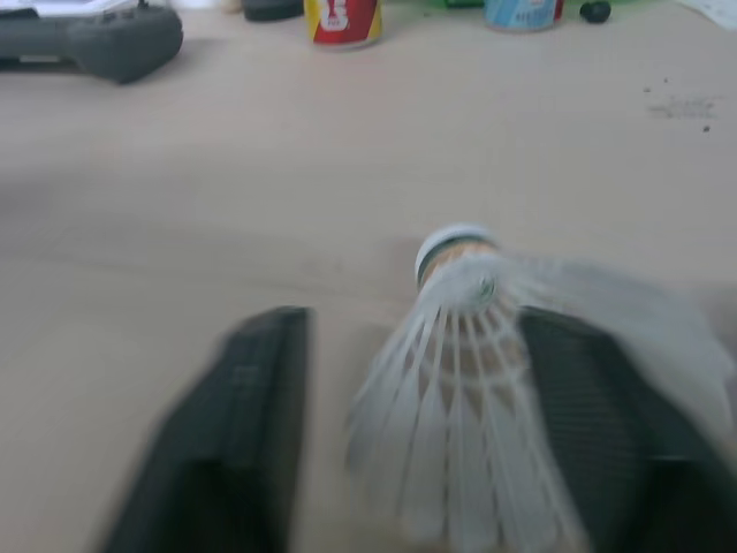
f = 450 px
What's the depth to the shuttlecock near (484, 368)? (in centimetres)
Roughly 11.9 centimetres.
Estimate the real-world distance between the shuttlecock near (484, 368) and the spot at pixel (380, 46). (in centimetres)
Roughly 31.1 centimetres.
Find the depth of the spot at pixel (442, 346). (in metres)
Roughly 0.124 metres.
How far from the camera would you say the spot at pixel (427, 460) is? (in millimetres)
Roughly 106 millimetres.
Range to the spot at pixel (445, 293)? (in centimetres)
Roughly 13.2 centimetres.
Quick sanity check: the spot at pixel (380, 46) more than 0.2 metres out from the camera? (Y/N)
Y.
